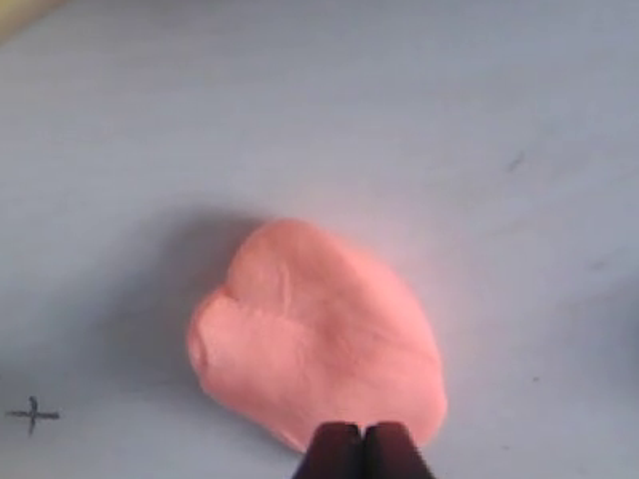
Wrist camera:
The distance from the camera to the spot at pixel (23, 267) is 15.3cm.
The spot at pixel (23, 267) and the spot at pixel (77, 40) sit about 4.5cm from each other.
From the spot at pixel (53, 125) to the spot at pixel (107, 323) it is 4.0cm.
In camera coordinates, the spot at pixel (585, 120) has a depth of 13.4cm.
